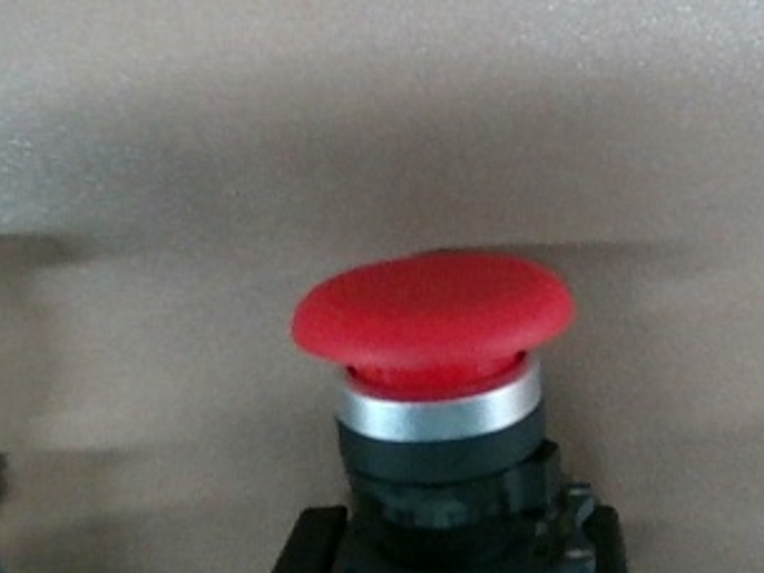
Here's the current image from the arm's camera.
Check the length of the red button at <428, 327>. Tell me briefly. My estimate is 38 mm.
